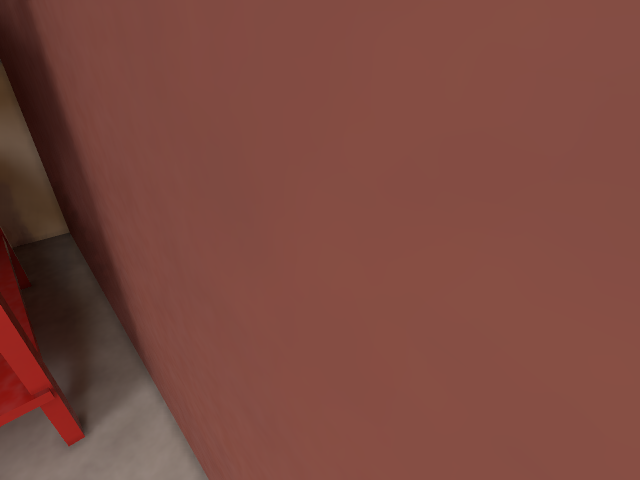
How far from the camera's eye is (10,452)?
1360 millimetres

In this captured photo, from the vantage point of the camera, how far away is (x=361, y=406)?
0.304 m

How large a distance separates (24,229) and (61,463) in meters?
1.794

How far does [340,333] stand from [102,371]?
74.69 inches

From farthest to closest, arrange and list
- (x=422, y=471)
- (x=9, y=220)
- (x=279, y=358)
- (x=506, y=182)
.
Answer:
1. (x=9, y=220)
2. (x=279, y=358)
3. (x=422, y=471)
4. (x=506, y=182)

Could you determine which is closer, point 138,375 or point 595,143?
point 595,143

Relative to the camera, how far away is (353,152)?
0.688ft

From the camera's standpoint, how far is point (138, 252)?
833 millimetres

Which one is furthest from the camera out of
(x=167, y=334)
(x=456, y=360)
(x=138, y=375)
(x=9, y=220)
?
(x=9, y=220)

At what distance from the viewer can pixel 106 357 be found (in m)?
1.751

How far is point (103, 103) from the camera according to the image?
0.604 metres

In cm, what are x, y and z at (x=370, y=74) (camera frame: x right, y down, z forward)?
(2.8, -9.2, 18.2)

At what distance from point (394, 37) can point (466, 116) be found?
0.182 ft

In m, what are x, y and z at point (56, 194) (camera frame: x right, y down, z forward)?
(-1.821, -0.314, 2.261)

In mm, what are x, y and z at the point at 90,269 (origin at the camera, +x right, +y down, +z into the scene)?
(-1597, 205, 2277)

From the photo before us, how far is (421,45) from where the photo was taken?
15.7cm

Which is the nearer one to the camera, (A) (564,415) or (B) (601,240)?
(B) (601,240)

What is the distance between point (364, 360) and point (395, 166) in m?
0.168

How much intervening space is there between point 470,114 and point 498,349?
126 millimetres

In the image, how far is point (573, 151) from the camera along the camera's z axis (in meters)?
0.128

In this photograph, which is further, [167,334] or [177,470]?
[177,470]

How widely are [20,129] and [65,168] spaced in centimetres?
120.1

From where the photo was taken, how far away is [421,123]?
170 mm
